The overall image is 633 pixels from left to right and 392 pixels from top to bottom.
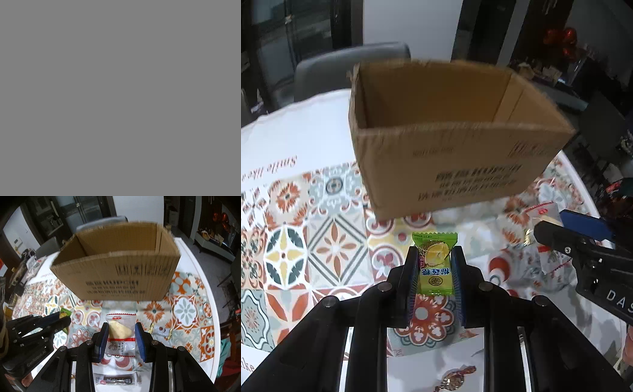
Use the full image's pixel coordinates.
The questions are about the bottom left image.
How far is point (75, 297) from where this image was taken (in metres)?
0.282

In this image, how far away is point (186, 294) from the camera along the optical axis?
22.6 centimetres

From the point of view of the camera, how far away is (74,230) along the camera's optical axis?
1.072 m

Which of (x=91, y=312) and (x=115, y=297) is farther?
(x=91, y=312)

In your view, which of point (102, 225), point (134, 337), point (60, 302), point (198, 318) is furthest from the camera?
point (102, 225)

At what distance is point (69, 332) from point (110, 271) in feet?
0.696

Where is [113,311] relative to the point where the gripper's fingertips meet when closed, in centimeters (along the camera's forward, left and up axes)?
(10.9, 2.3, 0.6)

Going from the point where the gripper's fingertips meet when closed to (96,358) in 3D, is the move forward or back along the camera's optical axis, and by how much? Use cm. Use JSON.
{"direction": "back", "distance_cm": 6.3}

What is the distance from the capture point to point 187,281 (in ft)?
0.802

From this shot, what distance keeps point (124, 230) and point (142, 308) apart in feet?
0.684

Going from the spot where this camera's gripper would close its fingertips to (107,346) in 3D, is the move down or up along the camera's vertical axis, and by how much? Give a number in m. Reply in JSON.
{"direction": "down", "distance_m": 0.029}

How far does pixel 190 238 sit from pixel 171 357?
2.864 meters

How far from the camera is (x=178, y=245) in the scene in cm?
34.2

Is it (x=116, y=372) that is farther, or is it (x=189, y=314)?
(x=189, y=314)

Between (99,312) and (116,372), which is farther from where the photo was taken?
(99,312)

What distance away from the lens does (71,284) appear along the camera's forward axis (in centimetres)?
18.3

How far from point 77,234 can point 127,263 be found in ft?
0.679

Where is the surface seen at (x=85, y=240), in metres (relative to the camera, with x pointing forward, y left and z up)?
(0.219, 0.109, 0.174)

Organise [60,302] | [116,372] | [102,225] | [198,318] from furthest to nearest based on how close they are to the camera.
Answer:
[102,225] > [60,302] > [198,318] > [116,372]

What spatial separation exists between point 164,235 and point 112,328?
20.2 centimetres

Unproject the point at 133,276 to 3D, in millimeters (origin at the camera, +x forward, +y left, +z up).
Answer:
(146, -19, 38)

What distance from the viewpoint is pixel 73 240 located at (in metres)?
0.193

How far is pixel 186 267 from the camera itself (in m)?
0.271

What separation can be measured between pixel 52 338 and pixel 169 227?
1485 mm

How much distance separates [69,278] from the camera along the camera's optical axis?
162 mm

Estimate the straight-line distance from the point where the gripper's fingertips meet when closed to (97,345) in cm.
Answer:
5.8

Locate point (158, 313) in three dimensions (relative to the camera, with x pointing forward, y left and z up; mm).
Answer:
(218, -92, -33)
